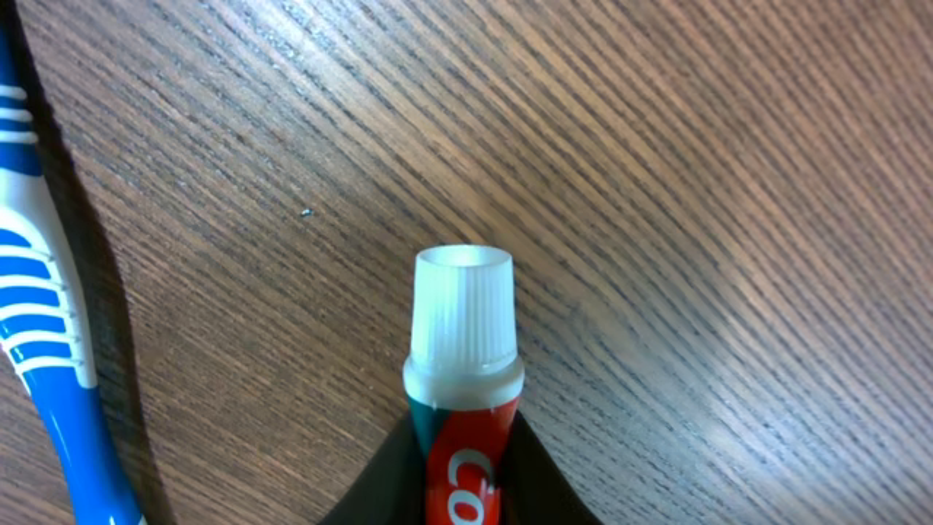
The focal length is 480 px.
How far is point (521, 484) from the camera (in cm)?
6.4
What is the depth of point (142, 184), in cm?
8.3
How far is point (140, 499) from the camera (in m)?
0.099
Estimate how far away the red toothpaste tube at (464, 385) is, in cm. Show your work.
Real span ≈ 1.9 cm
Edges: (406, 385), (522, 385)
Span in the image = 522 − 406 = 116 px
Depth = focal length × real span / span in the image = 480 × 1.9 / 116 = 7.9 cm
